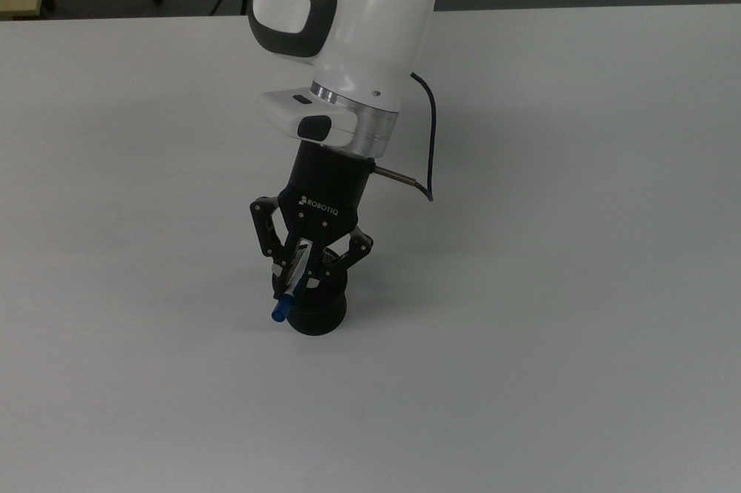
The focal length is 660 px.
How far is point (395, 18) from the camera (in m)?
0.572
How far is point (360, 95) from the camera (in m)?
0.594
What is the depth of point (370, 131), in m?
0.611
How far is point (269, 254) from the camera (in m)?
0.682
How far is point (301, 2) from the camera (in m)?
0.589
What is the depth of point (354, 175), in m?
0.633
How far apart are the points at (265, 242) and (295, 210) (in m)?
0.048
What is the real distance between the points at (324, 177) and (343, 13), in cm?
14.7
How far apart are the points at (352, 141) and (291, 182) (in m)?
0.081
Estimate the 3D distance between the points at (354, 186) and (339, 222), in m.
0.045
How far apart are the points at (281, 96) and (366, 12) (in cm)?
10.4
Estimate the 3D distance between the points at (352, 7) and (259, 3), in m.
0.099
